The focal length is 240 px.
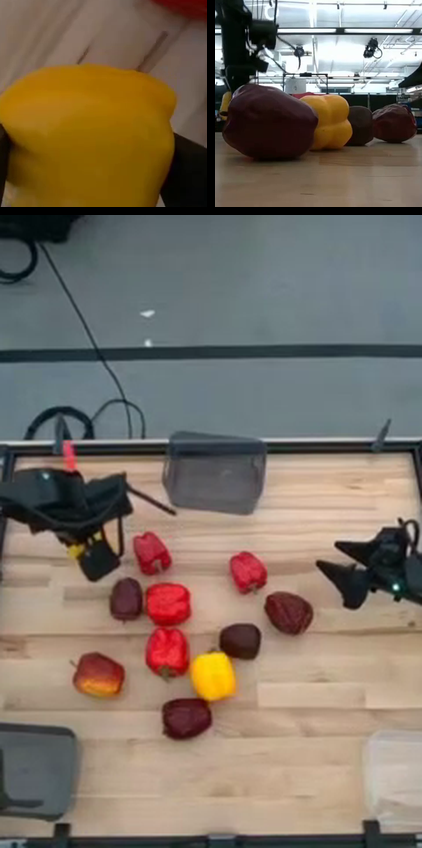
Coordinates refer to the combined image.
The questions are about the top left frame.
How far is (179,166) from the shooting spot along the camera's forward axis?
0.285 feet

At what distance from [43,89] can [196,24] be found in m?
0.14

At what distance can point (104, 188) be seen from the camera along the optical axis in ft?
0.32

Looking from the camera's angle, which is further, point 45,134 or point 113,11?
point 113,11

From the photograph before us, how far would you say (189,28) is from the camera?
19.2cm

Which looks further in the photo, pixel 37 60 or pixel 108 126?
pixel 37 60

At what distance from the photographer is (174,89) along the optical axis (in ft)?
0.66

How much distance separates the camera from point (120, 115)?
9.3cm

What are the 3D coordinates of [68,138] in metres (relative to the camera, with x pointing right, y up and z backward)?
(-0.014, -0.013, -0.095)

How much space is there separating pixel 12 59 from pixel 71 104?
13.1cm

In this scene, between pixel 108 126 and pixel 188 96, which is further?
pixel 188 96

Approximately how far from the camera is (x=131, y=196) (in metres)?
0.10

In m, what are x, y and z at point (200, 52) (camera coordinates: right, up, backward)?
(0.071, 0.038, -0.195)

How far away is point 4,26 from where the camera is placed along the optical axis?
0.642ft

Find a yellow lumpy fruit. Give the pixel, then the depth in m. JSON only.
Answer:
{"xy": [86, 139], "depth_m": 0.094}

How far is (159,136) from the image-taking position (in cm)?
9.3

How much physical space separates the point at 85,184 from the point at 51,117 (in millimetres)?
29

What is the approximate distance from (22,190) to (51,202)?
13 millimetres
